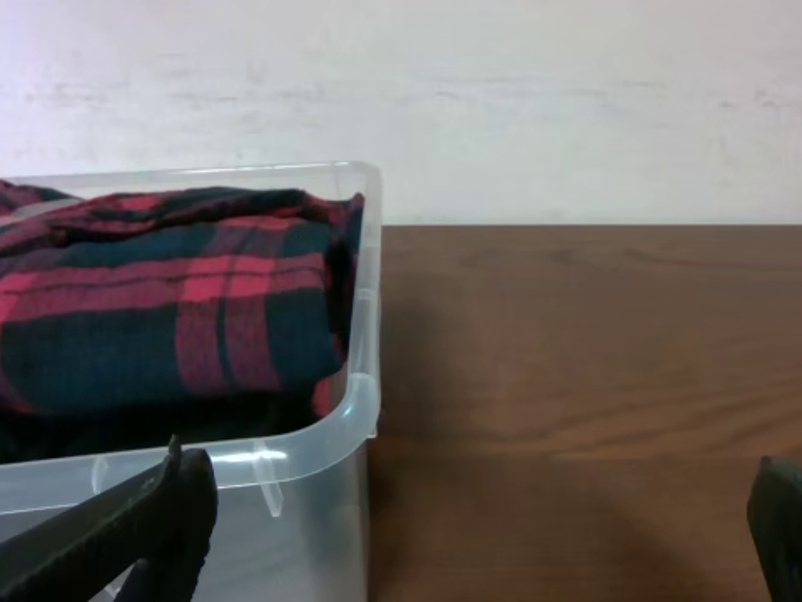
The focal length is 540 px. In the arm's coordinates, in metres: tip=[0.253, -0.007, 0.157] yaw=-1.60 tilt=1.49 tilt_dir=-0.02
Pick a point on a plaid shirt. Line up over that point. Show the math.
Plaid shirt: pixel (142, 300)
Where the gripper would land: below the image
Offset right in the image ≈ -0.114 m
Offset up in the image ≈ 0.089 m
Image right, in the arm's axes = (cos(yaw), sin(yaw)) = (cos(-1.60), sin(-1.60)) = (-0.029, -1.000)
Image up, in the arm's axes = (-sin(yaw), cos(yaw)) = (1.000, -0.029)
Move = offset right * image right + offset up * image up = -0.114 * (-0.029, -1.000) + 0.089 * (1.000, -0.029) = (0.092, 0.111) m
Target = tip + move = (0.253, -0.007) + (0.092, 0.111) = (0.345, 0.104) m
Distance to move = sqrt(0.092^2 + 0.111^2) = 0.144 m
Lined up before moving (within 0.02 m)? 0.144 >= 0.02, so no
